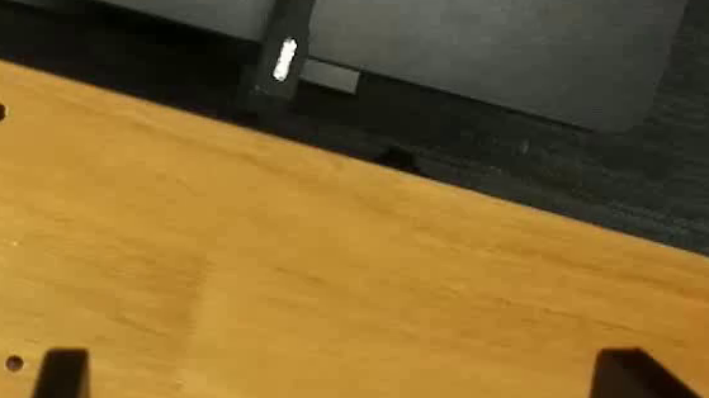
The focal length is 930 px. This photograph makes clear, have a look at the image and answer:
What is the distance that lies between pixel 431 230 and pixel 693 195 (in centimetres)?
99.5

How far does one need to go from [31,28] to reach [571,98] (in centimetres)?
82.0

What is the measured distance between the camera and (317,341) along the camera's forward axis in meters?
0.495

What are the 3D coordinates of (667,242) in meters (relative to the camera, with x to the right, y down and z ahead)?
(0.427, 0.065, 1.402)

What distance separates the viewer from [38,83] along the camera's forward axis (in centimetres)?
45.8

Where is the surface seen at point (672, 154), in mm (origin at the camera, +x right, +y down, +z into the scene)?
(426, -57, 1394)

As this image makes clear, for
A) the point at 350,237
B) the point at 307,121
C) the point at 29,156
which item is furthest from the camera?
the point at 307,121

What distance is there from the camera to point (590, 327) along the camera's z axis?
0.520 metres

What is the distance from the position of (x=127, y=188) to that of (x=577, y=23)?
25.4cm

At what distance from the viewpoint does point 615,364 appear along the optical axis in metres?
0.163

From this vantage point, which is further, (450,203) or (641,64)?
(641,64)

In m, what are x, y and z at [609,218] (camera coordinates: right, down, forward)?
(0.345, 0.031, 1.383)

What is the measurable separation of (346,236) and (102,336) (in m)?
0.139

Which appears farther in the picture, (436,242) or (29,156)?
(436,242)

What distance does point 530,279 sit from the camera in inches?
20.15

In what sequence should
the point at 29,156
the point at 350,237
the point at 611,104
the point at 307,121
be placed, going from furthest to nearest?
1. the point at 307,121
2. the point at 611,104
3. the point at 350,237
4. the point at 29,156

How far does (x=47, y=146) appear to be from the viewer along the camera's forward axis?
1.516 ft

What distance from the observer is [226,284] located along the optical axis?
0.484m

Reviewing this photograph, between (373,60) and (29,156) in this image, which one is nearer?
(29,156)

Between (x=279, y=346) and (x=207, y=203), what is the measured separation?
8.6 cm

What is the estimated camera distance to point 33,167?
461 mm

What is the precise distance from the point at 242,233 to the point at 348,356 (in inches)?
3.43

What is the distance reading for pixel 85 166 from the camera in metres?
0.466
